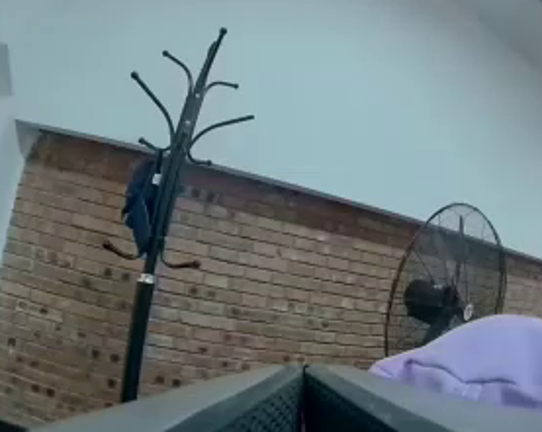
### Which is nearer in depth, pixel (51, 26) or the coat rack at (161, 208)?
the coat rack at (161, 208)

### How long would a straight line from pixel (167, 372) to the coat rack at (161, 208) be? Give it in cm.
about 76.2 cm

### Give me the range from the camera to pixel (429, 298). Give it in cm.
about 98.2 cm

